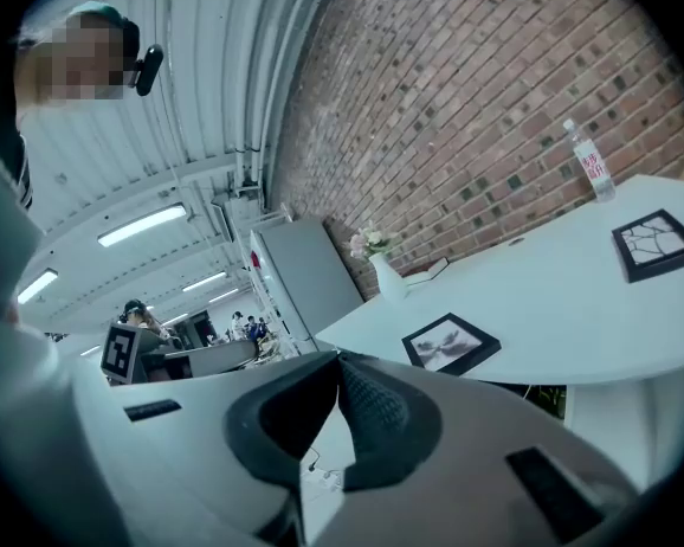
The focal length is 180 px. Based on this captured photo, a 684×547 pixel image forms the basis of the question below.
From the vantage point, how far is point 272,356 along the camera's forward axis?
2278 millimetres

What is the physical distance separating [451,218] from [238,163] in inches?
79.33

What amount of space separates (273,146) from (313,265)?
5.136ft

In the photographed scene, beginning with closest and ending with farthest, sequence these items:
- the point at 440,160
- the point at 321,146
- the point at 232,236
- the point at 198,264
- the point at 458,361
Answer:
the point at 458,361
the point at 440,160
the point at 321,146
the point at 232,236
the point at 198,264

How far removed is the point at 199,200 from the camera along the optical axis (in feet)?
6.84

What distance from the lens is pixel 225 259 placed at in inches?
151.46

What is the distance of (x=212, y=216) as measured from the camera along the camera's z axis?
8.458ft

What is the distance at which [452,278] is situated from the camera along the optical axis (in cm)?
54.8

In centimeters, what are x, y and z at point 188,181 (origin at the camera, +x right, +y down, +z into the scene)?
(-179.6, -105.1, 152.0)

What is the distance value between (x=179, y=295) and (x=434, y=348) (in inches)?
204.47

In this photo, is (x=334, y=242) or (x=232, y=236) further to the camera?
(x=232, y=236)

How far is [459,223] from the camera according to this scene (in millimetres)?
658

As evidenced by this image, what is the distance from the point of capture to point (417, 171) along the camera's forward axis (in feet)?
2.29

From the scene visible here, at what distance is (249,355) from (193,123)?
2.27 m

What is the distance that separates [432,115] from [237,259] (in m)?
4.41

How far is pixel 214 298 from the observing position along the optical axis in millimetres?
3803

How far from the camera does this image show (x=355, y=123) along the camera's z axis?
0.81 meters

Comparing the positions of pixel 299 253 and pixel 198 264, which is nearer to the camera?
pixel 299 253

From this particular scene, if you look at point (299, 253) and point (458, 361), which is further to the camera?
point (299, 253)

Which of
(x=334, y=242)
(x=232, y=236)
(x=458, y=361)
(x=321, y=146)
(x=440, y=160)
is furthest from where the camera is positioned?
(x=232, y=236)

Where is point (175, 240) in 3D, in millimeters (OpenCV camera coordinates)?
(-3083, -558, 2522)

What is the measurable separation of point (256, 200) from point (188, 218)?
994 millimetres

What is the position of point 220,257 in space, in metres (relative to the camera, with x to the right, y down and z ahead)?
(-2.850, -0.344, 3.673)
